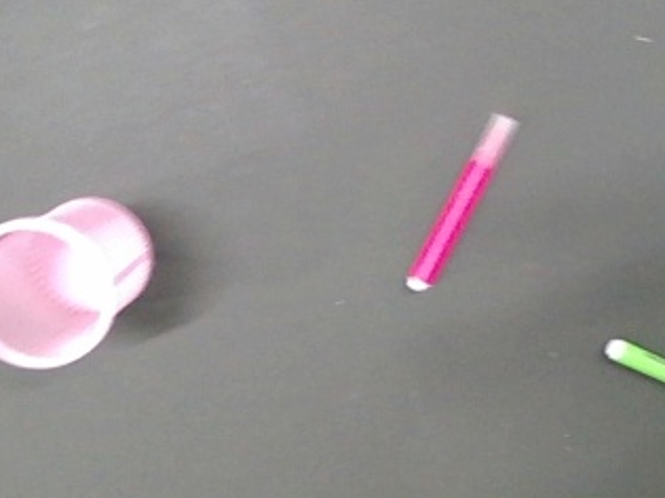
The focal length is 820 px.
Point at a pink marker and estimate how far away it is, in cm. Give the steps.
Pixel: (461, 201)
Opposite edges: (415, 289), (508, 118)
Size in the image = √((508 − 415)² + (289 − 118)²) = 195 px
True size ≈ 13.4 cm
Depth = focal length × true size / size in the image = 820 × 13.4 / 195 = 56.3 cm
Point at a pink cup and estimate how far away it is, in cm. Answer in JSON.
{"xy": [51, 281], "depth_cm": 56.6}
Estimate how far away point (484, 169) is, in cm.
56.3
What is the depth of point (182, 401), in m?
0.600
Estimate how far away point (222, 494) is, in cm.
61.7
